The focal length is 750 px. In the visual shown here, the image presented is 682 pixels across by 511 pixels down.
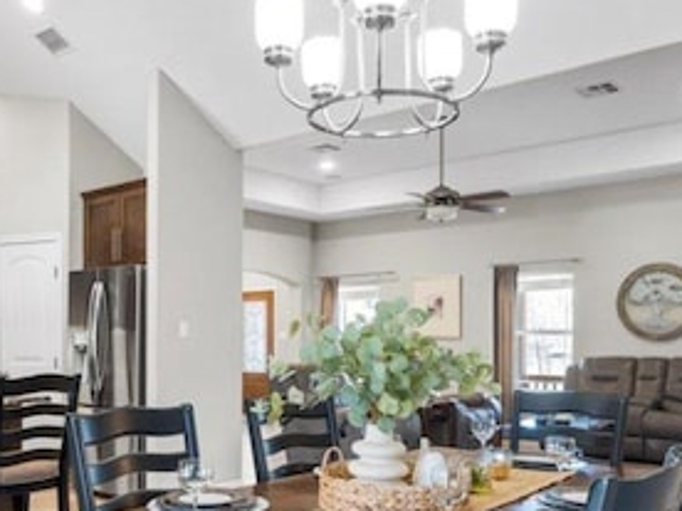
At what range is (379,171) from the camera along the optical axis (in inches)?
361

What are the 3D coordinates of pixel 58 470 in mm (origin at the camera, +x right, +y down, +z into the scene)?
(-1395, 1058, 3479)

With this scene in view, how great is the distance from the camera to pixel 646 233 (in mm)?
8444

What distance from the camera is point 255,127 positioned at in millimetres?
5487

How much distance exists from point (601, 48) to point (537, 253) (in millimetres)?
4978

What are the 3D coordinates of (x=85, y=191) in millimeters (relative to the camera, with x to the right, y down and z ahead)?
(-2163, -527, 6229)

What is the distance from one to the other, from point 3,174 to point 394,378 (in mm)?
5509

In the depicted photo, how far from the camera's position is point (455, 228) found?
9.65m

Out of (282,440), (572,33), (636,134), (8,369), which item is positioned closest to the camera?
(282,440)

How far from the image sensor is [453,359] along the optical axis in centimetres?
196

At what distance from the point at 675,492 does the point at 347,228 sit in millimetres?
9223

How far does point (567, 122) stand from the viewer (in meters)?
7.37

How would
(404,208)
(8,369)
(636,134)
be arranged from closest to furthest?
(8,369)
(636,134)
(404,208)

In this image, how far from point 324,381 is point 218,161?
3941 millimetres

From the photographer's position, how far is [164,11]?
487 cm

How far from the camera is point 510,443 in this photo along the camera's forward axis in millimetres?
3122

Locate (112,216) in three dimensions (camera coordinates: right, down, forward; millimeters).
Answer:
(-1862, -308, 5994)

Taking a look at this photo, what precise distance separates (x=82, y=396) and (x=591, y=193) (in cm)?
596

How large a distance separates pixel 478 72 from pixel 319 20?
0.99 m

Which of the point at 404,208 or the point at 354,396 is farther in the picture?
the point at 404,208

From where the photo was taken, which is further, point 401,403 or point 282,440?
point 282,440

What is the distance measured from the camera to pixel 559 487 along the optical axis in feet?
7.40

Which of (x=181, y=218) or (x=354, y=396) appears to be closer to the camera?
(x=354, y=396)
